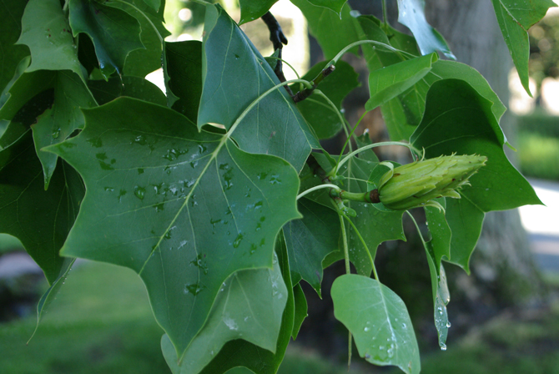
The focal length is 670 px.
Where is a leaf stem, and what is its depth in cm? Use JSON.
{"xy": [370, 147], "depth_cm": 37.9}
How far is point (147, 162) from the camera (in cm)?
32.3
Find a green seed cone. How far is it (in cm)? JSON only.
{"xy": [427, 180], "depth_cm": 33.0}
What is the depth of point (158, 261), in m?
0.312
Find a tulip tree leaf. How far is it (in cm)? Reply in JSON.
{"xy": [174, 205], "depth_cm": 31.8}
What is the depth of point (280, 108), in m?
0.361
